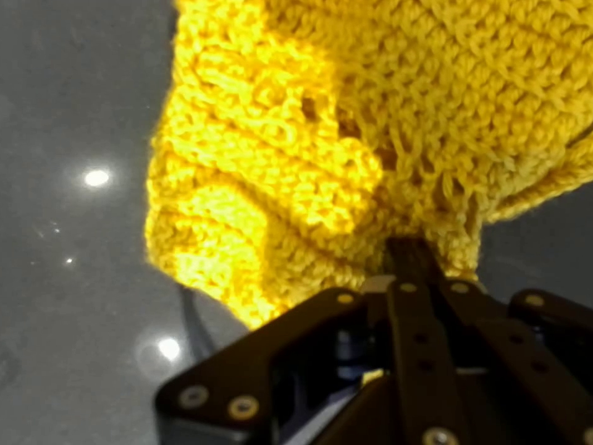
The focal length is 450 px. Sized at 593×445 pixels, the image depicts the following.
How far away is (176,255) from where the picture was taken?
18.3 cm

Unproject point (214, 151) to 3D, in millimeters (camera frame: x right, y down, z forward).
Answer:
(-30, -27, 172)

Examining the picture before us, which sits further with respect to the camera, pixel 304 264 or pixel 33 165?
pixel 33 165

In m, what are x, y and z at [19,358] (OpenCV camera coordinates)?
(-0.161, 0.079, 0.277)

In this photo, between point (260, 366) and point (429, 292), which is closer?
point (260, 366)

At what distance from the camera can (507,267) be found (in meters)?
0.181

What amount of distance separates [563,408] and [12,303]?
0.283 metres

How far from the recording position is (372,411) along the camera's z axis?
0.084 metres

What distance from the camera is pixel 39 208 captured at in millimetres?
245

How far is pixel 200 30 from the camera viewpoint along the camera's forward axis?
16.7 cm

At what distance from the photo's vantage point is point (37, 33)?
22.1cm

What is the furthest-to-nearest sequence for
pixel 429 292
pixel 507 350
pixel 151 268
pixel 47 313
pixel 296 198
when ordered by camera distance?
pixel 47 313 → pixel 151 268 → pixel 296 198 → pixel 429 292 → pixel 507 350

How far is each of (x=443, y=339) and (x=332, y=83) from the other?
3.88 inches

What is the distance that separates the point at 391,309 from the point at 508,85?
0.087 m

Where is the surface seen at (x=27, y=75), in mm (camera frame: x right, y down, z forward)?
(-129, -71, 229)

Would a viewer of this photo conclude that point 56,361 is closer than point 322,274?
No

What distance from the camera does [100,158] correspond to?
227mm

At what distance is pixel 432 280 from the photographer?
132 mm

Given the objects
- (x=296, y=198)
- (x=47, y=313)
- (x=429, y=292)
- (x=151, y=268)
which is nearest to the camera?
(x=429, y=292)

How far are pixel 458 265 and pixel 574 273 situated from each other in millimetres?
61

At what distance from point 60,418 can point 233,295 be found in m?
0.175

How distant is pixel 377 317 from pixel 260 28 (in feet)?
0.360

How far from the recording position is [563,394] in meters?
0.076
